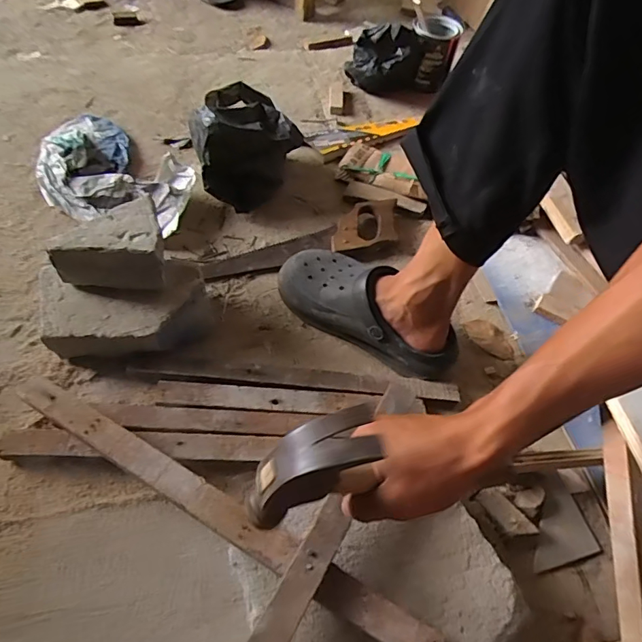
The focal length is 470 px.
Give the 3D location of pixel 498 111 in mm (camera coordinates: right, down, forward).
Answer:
(162, -192, 432)

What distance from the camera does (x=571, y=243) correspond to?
2.518 feet

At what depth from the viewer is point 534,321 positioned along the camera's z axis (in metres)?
0.72

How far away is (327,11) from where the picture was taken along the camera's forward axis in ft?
4.51

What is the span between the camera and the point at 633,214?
1.311 feet

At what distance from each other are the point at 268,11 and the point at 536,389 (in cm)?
141.7

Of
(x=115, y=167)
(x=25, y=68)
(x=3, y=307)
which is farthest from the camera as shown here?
(x=25, y=68)

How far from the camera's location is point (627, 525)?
44.8 centimetres

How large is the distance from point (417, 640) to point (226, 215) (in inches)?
25.69

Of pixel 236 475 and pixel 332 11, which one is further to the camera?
pixel 332 11

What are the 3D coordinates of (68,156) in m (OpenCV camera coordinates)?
(-0.420, -0.274, 0.786)

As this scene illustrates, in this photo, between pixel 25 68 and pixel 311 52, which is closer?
pixel 25 68

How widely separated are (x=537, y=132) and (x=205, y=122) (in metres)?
0.50

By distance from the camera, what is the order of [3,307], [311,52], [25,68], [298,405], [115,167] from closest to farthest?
[298,405] → [3,307] → [115,167] → [25,68] → [311,52]

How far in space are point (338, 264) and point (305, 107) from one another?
0.50m

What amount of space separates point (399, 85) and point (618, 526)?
931mm

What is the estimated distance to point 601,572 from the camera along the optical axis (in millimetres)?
527

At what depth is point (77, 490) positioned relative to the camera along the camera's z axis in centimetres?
53.8

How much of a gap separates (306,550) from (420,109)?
0.94 metres

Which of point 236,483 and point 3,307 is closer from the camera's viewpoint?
point 236,483

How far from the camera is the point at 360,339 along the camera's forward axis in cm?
64.6

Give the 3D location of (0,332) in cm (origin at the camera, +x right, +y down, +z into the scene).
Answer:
(-43.5, 1.6, 64.2)

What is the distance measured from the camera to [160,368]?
0.61m
